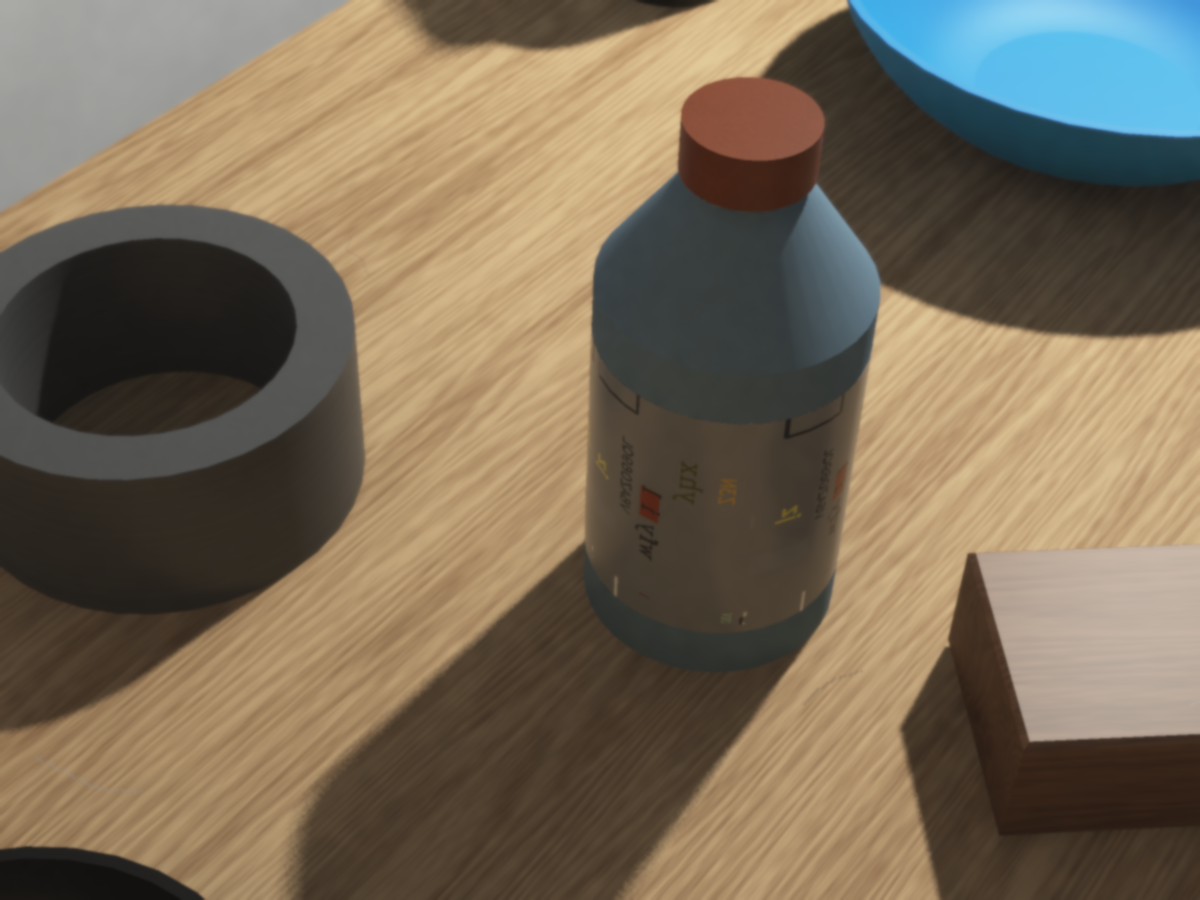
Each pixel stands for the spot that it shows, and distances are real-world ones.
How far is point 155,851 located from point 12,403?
0.115 m

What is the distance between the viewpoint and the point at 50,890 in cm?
41.2

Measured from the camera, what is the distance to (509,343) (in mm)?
576

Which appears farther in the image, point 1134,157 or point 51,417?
point 1134,157

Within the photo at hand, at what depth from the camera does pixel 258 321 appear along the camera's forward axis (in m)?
0.541

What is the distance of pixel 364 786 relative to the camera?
464mm

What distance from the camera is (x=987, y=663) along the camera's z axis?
18.19 inches

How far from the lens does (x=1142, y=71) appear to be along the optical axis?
26.73 inches

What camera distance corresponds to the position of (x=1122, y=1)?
0.702 meters

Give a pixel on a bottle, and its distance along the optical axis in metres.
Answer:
(726, 390), 0.425 metres

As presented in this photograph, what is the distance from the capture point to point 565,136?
2.132 feet

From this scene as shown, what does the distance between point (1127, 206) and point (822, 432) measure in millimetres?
234

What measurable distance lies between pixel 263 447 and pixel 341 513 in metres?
0.049

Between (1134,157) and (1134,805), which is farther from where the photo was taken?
(1134,157)

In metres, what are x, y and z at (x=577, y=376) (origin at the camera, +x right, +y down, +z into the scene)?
(-0.006, -0.021, 0.567)

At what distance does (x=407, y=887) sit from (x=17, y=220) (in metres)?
0.272

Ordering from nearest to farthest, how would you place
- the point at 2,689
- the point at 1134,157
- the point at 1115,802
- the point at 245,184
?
the point at 1115,802, the point at 2,689, the point at 1134,157, the point at 245,184

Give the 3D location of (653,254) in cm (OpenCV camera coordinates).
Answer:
(1.1, -4.2, 42.7)
